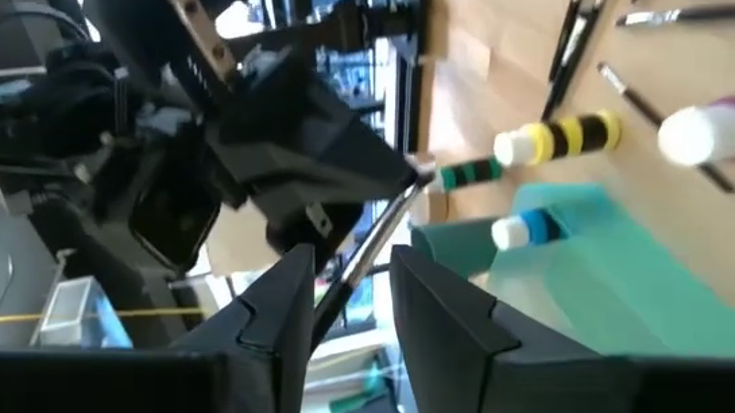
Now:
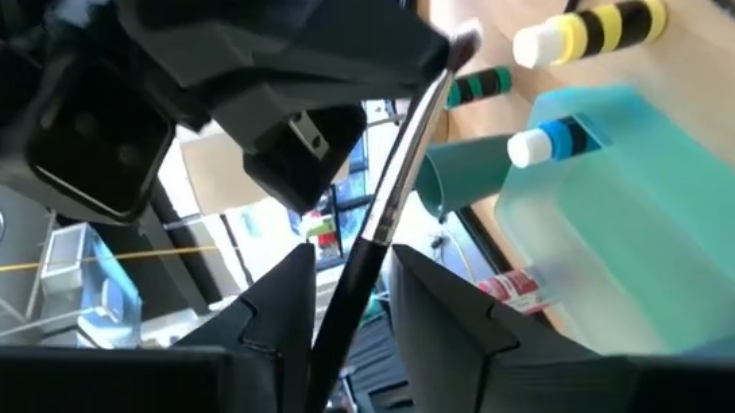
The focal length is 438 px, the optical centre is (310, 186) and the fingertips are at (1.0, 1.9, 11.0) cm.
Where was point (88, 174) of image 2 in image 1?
[157, 239]
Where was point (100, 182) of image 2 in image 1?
[164, 246]
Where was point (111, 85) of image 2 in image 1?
[179, 176]
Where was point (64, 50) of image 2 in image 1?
[155, 149]
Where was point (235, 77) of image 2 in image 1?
[274, 177]
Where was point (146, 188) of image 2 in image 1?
[195, 249]
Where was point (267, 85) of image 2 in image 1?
[295, 184]
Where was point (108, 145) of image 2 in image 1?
[173, 215]
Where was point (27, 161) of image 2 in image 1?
[128, 225]
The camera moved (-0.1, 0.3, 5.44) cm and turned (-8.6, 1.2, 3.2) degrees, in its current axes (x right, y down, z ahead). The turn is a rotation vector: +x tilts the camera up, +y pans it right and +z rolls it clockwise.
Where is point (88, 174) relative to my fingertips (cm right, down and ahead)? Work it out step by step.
In image 1: (157, 239)
Lens distortion: small
Without the rotation = (157, 239) rotated by (8.6, -1.2, -3.2) degrees = (149, 182)
Disparity in x = 149 - 88 = 61 px
Pixels from centre = 149 - 310 = -161 px
Depth = (focal length * move right - pixels from centre * move ahead) / disparity = (438 * (-0.1) - (-161) * 5.44) / 61 = (-43.8 - (-875.84)) / 61 = 832.04 / 61 = 13.6 cm
Right of the camera = (x - centre x) * depth / focal length = (88 - 310) * 13.6 / 438 = -6.9 cm
Down from the camera = (y - centre y) * depth / focal length = (174 - 186) * 13.6 / 438 = -0.4 cm
Offset = (right, down, depth) - fingertips = (-6.9, -0.4, 13.6) - (1.0, 1.9, 11.0) = (-7.9, -2.3, 2.6) cm
Between the fingers? no
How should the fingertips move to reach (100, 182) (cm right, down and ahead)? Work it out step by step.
In image 1: (164, 246)
Lens distortion: small
Without the rotation = (164, 246) rotated by (8.6, -1.2, -3.2) degrees = (157, 188)
Disparity in x = 157 - 100 = 57 px
Pixels from centre = 157 - 310 = -153 px
Depth = (focal length * move right - pixels from centre * move ahead) / disparity = (438 * (-0.1) - (-153) * 5.44) / 57 = (-43.8 - (-832.32)) / 57 = 788.52 / 57 = 13.8 cm
Right of the camera = (x - centre x) * depth / focal length = (100 - 310) * 13.8 / 438 = -6.6 cm
Down from the camera = (y - centre y) * depth / focal length = (182 - 186) * 13.8 / 438 = -0.1 cm
Offset = (right, down, depth) - fingertips = (-6.6, -0.1, 13.8) - (1.0, 1.9, 11.0) = (-7.6, -2.0, 2.8) cm
Between the fingers? no
